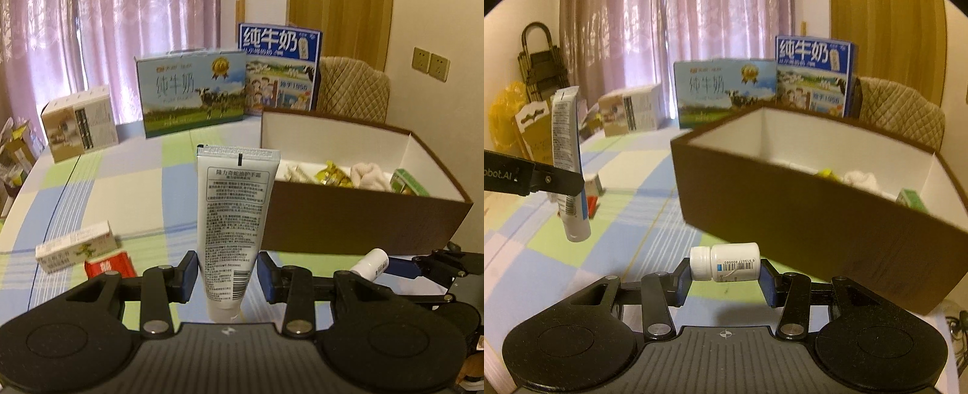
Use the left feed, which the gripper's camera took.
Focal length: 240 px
The upright tube @ <235, 218> is at a depth of 117 mm.
From the lens, the spot at <226, 209> is about 113 mm away.
In this image, the depth of the spot at <29, 282> is roughly 244 mm.
Between the upright tube @ <235, 218> and the spot at <251, 0>, the distance is 1041 mm.
The camera is separated from the spot at <251, 0> by 765 mm.
Between the spot at <139, 7> and the spot at <267, 99>, the lens is nearest to the spot at <267, 99>.
The z-distance from the camera to the spot at <159, 275> is 96 mm.
Measured from the camera, the spot at <263, 160> is 100 mm away.
